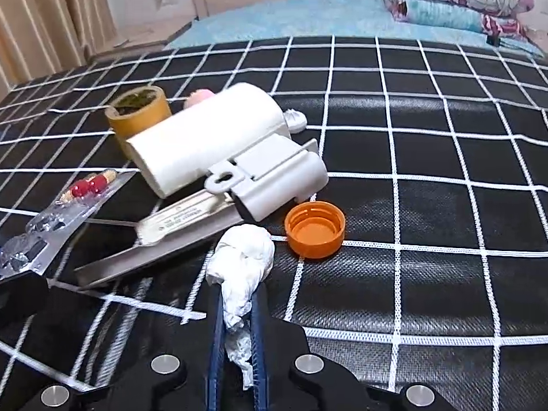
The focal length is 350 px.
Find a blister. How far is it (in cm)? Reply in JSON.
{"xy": [54, 223], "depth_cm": 16.6}
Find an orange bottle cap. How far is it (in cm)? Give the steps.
Position in the image: (315, 230)
Opposite edges: (284, 230), (345, 230)
Size in pixels = 345 - 284 = 61 px
Real size ≈ 3.0 cm
Depth = focal length · real size / size in pixels = 350 · 3.0 / 61 = 17.2 cm
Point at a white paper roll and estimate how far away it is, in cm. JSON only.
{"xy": [210, 139], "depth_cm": 21.7}
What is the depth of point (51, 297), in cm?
18.5
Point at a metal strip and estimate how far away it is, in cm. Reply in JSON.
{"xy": [167, 247], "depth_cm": 18.3}
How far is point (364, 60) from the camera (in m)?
0.31
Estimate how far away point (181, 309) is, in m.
0.17
